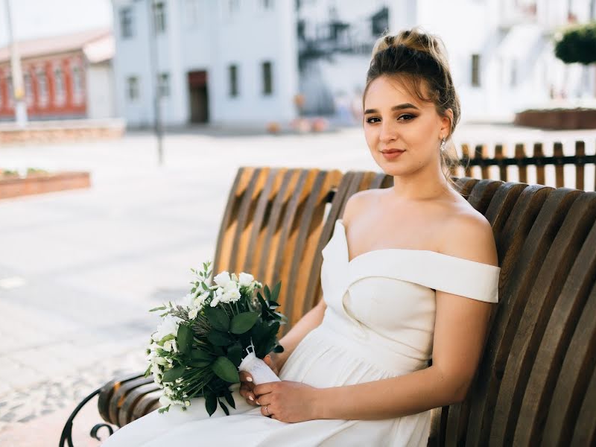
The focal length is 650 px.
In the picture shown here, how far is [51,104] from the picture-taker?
52.3 metres

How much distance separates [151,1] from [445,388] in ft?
64.4

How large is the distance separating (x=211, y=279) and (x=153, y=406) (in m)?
1.31

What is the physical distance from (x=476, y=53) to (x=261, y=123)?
38.5ft

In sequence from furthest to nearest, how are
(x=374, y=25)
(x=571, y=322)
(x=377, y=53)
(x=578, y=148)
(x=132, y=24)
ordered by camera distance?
(x=132, y=24) > (x=374, y=25) > (x=578, y=148) > (x=377, y=53) > (x=571, y=322)

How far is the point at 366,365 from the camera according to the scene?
77.7 inches

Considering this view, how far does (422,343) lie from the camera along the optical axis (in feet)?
6.37

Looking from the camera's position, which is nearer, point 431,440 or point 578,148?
point 431,440

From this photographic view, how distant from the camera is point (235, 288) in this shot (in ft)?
6.65

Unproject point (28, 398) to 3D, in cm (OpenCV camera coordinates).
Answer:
(-160, 104, 384)

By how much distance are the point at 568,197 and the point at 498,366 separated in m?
0.54

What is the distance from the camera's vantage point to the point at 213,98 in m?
38.2

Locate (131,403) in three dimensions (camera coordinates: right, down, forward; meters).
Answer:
(-0.67, 0.72, 2.59)

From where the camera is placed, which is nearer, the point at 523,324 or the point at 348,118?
the point at 523,324

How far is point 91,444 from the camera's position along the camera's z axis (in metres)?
3.31

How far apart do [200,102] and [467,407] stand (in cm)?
3964

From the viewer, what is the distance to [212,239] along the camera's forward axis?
816 cm

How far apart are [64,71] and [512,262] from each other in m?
53.1

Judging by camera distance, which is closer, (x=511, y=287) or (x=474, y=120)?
(x=511, y=287)

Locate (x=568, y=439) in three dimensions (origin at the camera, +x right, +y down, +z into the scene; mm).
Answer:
(705, 563, 1682)

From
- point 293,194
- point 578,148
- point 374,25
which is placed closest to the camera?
point 293,194

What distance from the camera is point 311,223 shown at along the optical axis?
10.1ft

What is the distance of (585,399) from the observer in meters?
1.62
